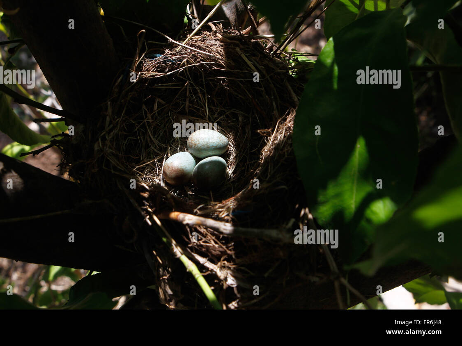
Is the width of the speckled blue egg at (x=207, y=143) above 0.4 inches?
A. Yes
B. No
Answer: A
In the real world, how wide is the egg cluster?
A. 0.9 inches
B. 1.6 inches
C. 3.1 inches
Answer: B
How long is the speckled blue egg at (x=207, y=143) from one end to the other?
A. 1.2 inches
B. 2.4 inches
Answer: A
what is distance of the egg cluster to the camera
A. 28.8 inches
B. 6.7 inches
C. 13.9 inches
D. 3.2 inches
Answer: C
